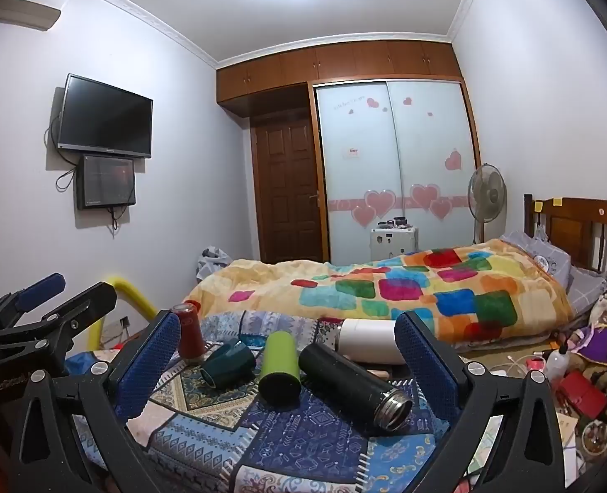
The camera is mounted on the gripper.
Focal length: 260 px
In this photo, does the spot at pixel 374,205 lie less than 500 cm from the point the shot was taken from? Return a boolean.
true

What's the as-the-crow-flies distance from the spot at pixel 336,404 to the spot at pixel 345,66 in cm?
257

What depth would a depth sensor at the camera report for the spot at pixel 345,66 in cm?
198

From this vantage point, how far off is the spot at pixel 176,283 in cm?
175

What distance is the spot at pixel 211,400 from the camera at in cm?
35

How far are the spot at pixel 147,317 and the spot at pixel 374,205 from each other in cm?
201

